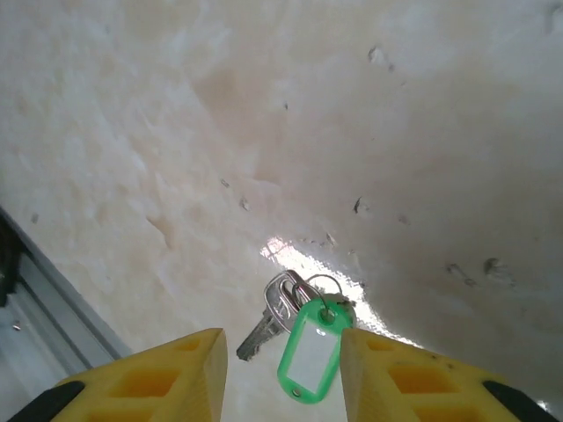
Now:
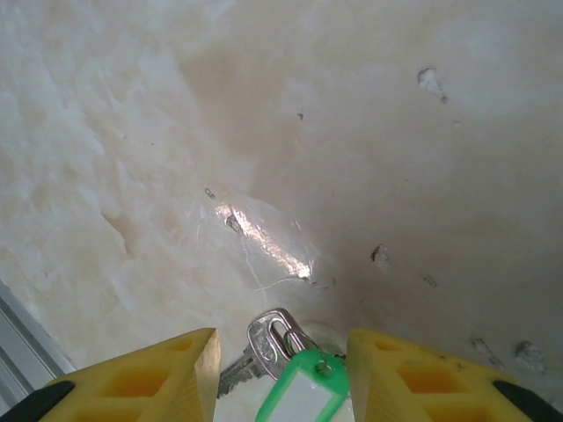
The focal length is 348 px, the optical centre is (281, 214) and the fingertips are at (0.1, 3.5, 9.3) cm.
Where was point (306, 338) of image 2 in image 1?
[311, 289]
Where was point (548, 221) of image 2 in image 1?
[491, 149]
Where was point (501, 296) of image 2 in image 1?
[465, 222]
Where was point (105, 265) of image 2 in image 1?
[151, 260]
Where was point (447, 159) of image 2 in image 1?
[401, 115]
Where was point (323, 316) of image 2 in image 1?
[322, 269]
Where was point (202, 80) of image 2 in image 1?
[211, 95]
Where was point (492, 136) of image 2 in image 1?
[432, 89]
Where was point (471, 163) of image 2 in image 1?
[421, 114]
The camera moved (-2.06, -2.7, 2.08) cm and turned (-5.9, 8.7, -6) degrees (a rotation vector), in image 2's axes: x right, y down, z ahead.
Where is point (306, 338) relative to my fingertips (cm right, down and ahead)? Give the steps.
In image 1: (311, 289)
Lens distortion: small
Corrected for the turn = (311, 289) rotated by (5.9, -8.7, 6) degrees = (252, 252)
Parallax in y = 252 - 338 = -86 px
Pixels from centre = 252 - 214 = 38 px
Depth = (focal length · move down - pixels from centre · move ahead) / parallax = (348 · (-2.7) - 38 · 2.08) / (-86) = (-939.6 - 79.04) / (-86) = -1018.64 / (-86) = 11.8 cm
Right of the camera = (x - centre x) · depth / focal length = (306 - 281) · 11.8 / 348 = 0.8 cm
Down from the camera = (y - centre y) · depth / focal length = (338 - 214) · 11.8 / 348 = 4.2 cm
Offset = (right, down, depth) - fingertips = (0.8, 4.2, 11.8) - (0.1, 3.5, 9.3) = (0.7, 0.7, 2.5) cm
If I closed now, would that point be between the fingertips? no
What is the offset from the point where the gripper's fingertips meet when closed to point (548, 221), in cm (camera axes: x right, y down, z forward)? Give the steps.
In image 1: (491, 149)
Lens distortion: small
Corrected for the turn = (491, 149) rotated by (5.9, -8.7, 6) degrees = (435, 136)
Parallax in x = 435 - 548 = -113 px
Pixels from centre = 435 - 281 = 154 px
Depth = (focal length · move right - pixels from centre · move ahead) / parallax = (348 · (-2.06) - 154 · 2.08) / (-113) = (-716.88 - 320.32) / (-113) = -1037.2 / (-113) = 9.2 cm
Right of the camera = (x - centre x) · depth / focal length = (548 - 281) · 9.2 / 348 = 7.1 cm
Down from the camera = (y - centre y) · depth / focal length = (221 - 214) · 9.2 / 348 = 0.2 cm
Offset = (right, down, depth) - fingertips = (7.1, 0.2, 9.2) - (0.1, 3.5, 9.3) = (7.0, -3.3, -0.1) cm
If I closed now, would that point be between the fingertips? no
